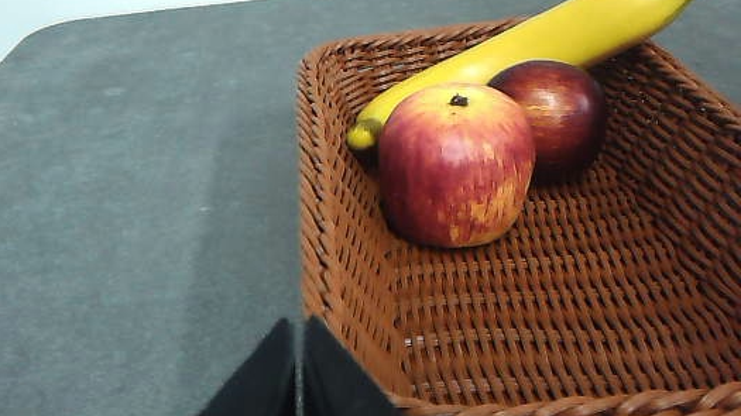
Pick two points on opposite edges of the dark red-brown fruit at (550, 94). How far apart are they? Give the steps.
Real span: about 5.5 cm
Edges: (532, 60), (585, 157)
Apparent span = sqrt((585 - 532)^2 + (157 - 60)^2) = 111 px
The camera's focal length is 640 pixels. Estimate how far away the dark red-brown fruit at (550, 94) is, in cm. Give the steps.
Distance = focal length * real span / apparent span = 640 * 5.5 / 111 = 31.7 cm
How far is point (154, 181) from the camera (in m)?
0.40
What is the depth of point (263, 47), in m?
0.59
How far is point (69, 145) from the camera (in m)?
0.45
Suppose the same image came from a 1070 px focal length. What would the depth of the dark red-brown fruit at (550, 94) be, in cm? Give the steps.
Distance = focal length * real span / apparent span = 1070 * 5.5 / 111 = 53.0 cm
